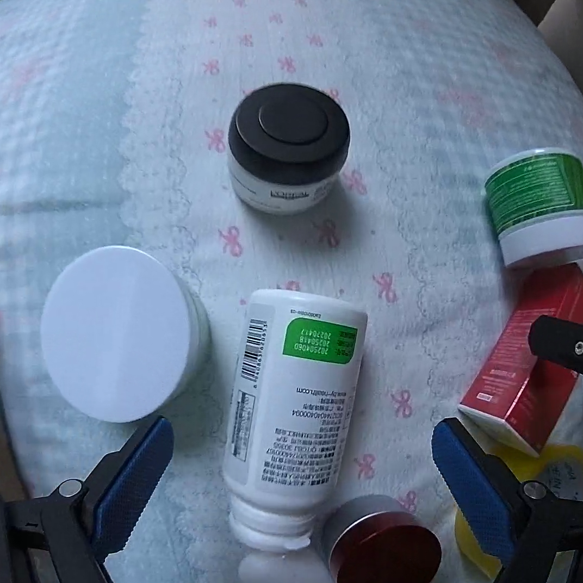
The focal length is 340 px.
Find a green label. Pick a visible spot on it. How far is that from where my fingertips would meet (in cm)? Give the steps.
Where the fingertips would meet: at (302, 416), depth ≈ 13.1 cm
Green label: at (320, 342), depth ≈ 11.1 cm
Ahead = object depth − fingertip depth = 11.1 − 13.1 = -2.0 cm
Right of the fingertips ≈ 0.6 cm
Down from the fingertips ≈ -3.1 cm
Total distance = √(ahead² + right² + down²) = √((-2.0)² + 0.6² + (-3.1)²) = 3.7 cm
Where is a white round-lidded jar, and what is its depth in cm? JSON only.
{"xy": [122, 333], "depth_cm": 10.9}
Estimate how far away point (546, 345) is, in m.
0.116
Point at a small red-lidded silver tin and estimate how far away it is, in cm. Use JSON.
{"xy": [383, 552], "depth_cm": 12.0}
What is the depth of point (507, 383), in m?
0.145
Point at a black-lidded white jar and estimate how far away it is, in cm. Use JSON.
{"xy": [288, 147], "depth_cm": 11.7}
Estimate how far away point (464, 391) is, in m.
0.166
